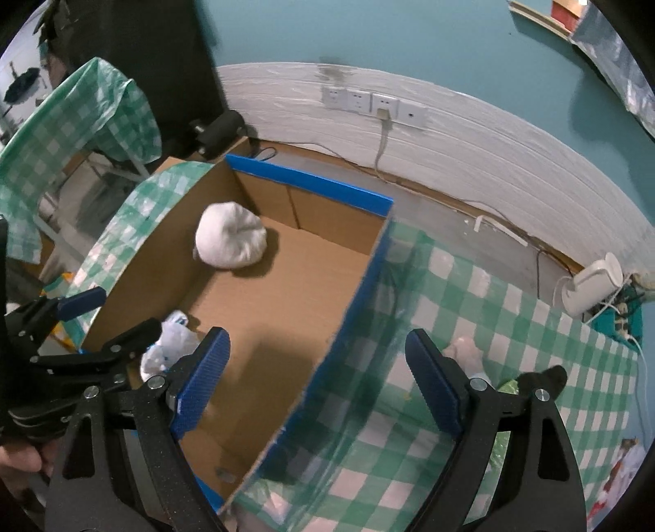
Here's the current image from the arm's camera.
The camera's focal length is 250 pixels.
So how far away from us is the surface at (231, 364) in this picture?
10.8 inches
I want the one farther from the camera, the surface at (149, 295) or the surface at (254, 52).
the surface at (254, 52)
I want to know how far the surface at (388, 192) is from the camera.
34.0 inches
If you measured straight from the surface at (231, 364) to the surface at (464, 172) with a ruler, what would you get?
32.4 inches
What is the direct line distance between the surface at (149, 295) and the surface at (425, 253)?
13.8 inches
